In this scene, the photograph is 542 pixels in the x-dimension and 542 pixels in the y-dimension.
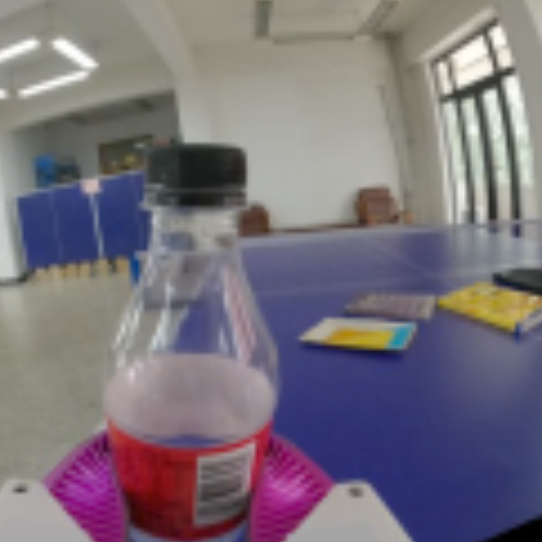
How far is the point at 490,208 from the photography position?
188.64 inches

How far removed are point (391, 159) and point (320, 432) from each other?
6.651m

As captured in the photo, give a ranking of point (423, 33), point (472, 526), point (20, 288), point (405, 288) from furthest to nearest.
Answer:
point (20, 288)
point (423, 33)
point (405, 288)
point (472, 526)

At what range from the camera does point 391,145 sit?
6358 mm

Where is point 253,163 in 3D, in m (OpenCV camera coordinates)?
(-0.250, -1.765, 6.296)

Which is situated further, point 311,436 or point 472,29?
point 472,29

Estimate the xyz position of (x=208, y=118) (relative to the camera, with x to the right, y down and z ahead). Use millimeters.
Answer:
(-917, -2432, 5867)

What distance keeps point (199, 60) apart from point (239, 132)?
1445 mm

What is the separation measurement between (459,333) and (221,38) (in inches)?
242.13

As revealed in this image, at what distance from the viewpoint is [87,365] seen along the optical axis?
2.501 metres

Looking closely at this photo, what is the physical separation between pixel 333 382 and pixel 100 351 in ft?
8.586

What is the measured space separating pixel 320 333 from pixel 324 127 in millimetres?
6069

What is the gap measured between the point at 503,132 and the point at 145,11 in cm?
435.6

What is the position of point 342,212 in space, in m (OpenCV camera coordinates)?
(1.240, -0.975, 6.541)

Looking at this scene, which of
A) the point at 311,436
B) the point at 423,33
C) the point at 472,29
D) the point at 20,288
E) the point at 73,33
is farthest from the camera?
the point at 20,288

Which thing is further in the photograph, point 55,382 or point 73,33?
point 73,33

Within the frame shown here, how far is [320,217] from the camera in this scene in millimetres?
6533

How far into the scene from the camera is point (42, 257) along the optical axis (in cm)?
615.6

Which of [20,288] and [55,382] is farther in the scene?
[20,288]

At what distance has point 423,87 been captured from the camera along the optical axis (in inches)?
223.69

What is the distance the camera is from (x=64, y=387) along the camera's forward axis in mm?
2159

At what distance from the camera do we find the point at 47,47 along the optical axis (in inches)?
166.84

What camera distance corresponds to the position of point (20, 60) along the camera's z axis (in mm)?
4347
